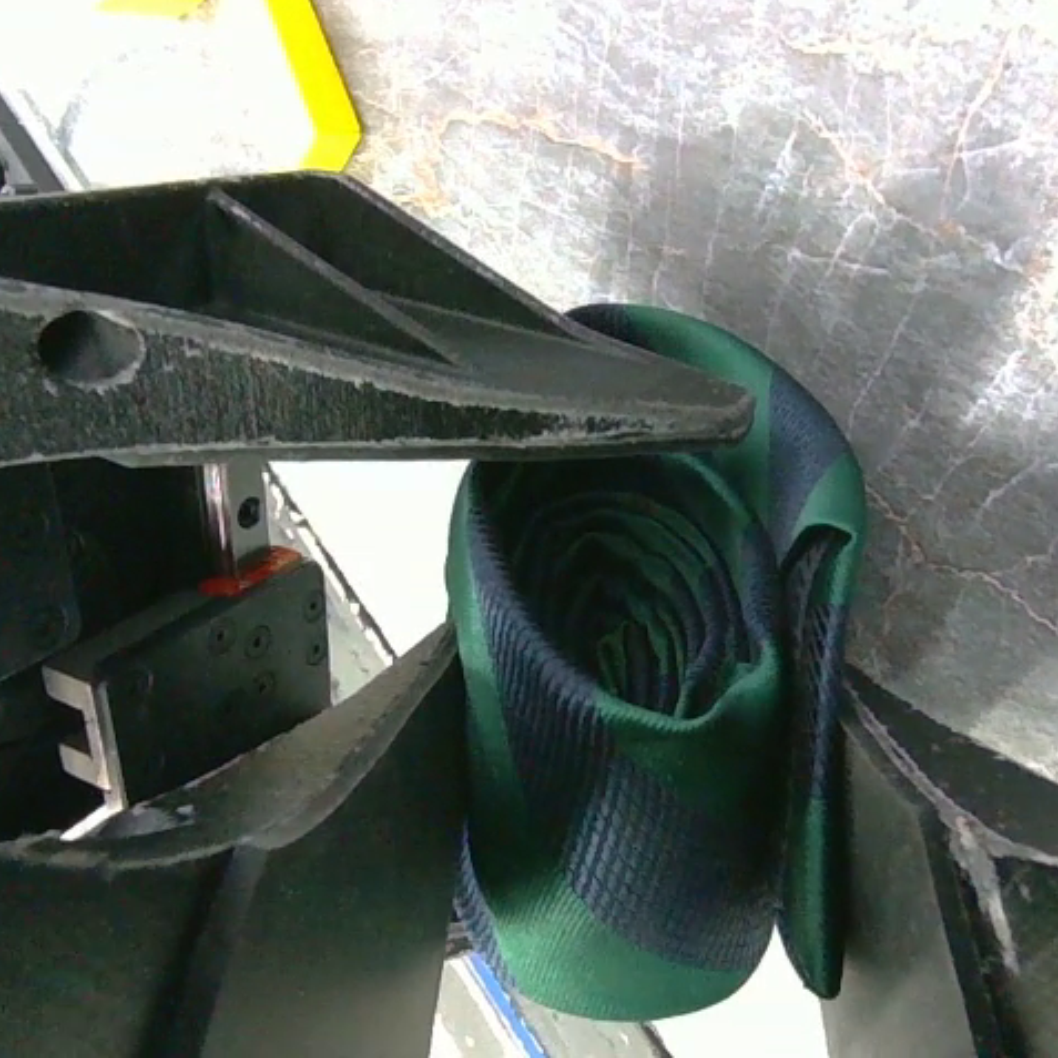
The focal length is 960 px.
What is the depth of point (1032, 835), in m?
0.069
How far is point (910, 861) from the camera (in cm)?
7.8
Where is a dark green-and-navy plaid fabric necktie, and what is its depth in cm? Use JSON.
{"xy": [650, 571], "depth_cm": 13.5}
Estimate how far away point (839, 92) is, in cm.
13.6
